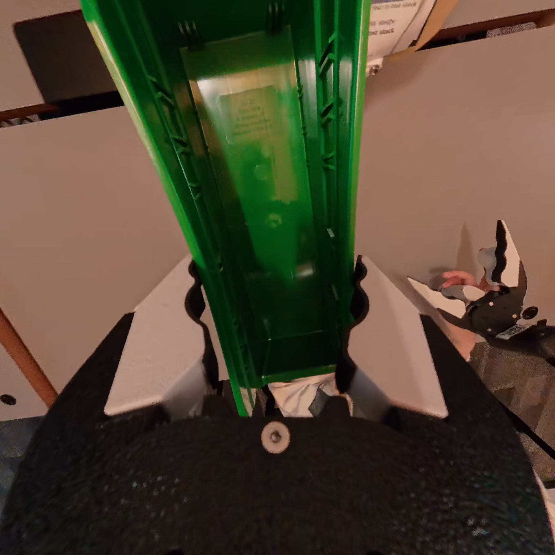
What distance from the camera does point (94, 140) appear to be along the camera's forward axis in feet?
1.272

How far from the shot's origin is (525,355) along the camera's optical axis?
1558mm

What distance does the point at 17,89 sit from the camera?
0.360 meters

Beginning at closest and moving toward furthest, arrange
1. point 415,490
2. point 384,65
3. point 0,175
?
point 415,490, point 384,65, point 0,175

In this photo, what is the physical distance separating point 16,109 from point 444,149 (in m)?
0.712

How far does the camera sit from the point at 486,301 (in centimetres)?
35.5

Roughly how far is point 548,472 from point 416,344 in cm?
325.3

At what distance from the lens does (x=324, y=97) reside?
139 millimetres

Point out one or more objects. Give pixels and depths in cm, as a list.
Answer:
- long narrow green bin (255,180): 18.8 cm
- grey table (450,150): 41.0 cm

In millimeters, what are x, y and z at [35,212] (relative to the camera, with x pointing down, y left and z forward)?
(-119, 441, 425)

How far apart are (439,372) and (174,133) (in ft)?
0.525

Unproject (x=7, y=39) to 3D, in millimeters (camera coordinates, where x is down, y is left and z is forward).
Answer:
(-346, 392, 338)

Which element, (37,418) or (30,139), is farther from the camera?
(37,418)

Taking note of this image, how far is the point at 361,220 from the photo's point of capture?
0.449 m

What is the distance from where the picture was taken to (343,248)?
0.464ft

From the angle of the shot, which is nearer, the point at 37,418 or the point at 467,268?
the point at 467,268

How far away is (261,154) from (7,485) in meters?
3.161

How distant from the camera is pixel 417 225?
456mm
